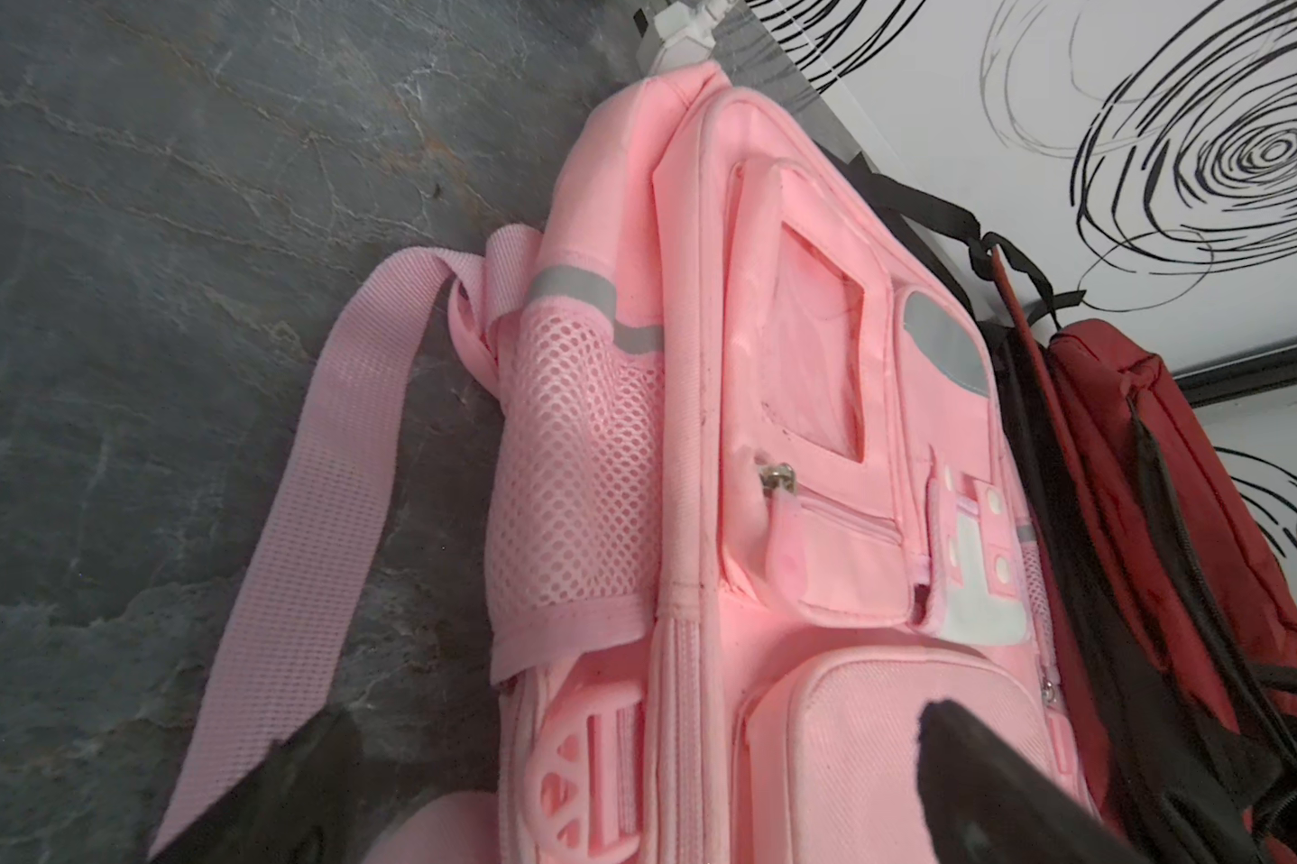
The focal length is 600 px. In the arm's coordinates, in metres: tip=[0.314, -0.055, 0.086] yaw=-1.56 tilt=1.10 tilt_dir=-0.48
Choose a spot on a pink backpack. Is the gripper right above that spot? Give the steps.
Pink backpack: at (807, 399)
Where the gripper would land: (411, 711)
Offset right in the picture ≈ 0.116 m
Offset up in the picture ≈ 0.097 m
Picture right, in the arm's axes = (cos(yaw), sin(yaw)) = (cos(-1.56), sin(-1.56)) = (0.011, -1.000)
Picture up, in the arm's axes = (-sin(yaw), cos(yaw)) = (1.000, 0.011)
Move = offset right · picture right + offset up · picture up = 0.116 · (0.011, -1.000) + 0.097 · (1.000, 0.011) = (0.098, -0.115) m
New position = tip + move = (0.314, -0.055) + (0.098, -0.115) = (0.412, -0.170) m
Length of the move = √(0.098² + (-0.115)²) = 0.151 m
Lined up (within 0.02 m)? 0.151 ≥ 0.02, so no
